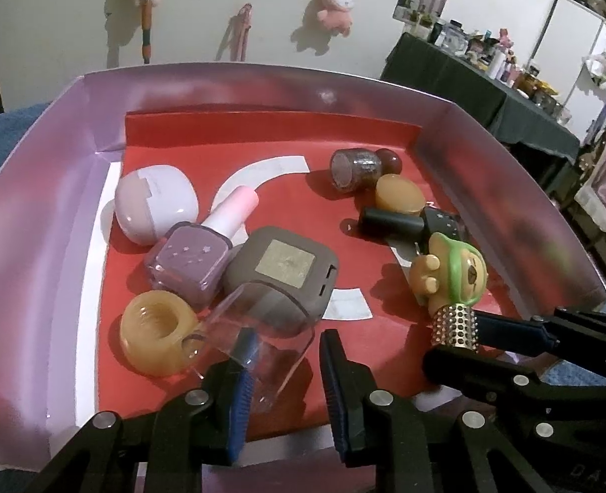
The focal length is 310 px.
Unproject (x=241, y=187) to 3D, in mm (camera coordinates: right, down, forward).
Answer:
(-33, -32, 164)

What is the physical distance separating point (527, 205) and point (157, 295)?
0.738 ft

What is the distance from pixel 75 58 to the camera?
0.731m

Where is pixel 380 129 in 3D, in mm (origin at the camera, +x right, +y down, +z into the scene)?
(64, -94, 232)

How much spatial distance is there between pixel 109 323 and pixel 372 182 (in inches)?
6.73

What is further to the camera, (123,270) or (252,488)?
(123,270)

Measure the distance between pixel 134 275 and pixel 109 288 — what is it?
0.014 metres

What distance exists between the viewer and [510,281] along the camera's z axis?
0.611 ft

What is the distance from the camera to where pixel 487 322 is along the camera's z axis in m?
0.137

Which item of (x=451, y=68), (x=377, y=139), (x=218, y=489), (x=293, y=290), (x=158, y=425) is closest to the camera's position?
(x=158, y=425)

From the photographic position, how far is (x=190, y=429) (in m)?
0.062

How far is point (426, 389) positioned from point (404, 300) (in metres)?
0.050

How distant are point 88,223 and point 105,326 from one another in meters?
0.067

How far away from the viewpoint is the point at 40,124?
0.324ft

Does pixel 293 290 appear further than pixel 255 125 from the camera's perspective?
No

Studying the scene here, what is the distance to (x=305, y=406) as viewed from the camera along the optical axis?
4.27 inches

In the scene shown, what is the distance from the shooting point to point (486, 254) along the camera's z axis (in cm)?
19.9

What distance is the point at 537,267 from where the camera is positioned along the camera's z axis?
16.7cm

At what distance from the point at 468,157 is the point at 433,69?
1121mm

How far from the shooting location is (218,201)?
171mm

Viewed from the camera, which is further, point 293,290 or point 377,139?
point 377,139

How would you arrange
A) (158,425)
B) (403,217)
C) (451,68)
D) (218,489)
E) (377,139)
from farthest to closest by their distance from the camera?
(451,68) > (377,139) > (403,217) > (218,489) > (158,425)

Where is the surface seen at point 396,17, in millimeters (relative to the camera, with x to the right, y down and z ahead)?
(429, -1017, 1045)
